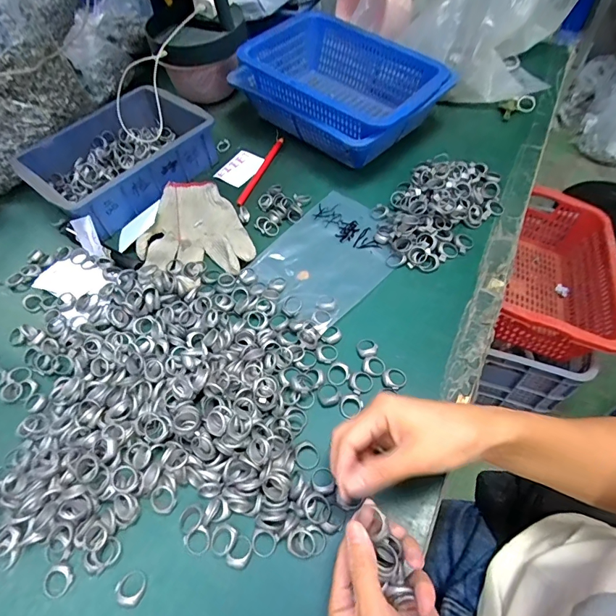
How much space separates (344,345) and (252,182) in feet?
1.025

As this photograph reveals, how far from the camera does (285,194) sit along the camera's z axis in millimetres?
600

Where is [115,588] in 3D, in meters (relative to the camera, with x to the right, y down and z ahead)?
(-0.156, 0.227, 0.335)

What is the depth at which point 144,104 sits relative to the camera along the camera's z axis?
2.277ft

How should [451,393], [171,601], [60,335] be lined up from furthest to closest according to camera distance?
[60,335]
[451,393]
[171,601]

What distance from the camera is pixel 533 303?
3.415 ft

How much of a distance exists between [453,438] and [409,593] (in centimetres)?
10.5

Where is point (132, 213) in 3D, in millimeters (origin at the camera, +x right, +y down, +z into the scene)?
(-248, -134, 582)

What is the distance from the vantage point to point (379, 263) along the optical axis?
1.677ft

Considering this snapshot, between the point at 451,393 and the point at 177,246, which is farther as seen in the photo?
the point at 177,246

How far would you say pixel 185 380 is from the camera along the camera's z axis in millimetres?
410

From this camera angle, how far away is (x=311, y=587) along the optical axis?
1.063 feet

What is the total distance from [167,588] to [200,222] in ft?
1.372

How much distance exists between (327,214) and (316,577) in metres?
0.415

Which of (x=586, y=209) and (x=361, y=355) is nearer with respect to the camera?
(x=361, y=355)

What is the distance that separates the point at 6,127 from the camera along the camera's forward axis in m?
0.607

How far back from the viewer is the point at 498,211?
1.785 feet

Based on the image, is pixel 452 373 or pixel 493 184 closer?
pixel 452 373

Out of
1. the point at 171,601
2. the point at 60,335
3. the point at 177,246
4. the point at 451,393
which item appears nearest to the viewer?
the point at 171,601

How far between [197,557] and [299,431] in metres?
0.132

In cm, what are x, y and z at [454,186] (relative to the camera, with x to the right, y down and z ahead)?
(19.4, -16.0, 54.5)

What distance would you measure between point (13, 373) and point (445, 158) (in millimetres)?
613

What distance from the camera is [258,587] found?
328mm
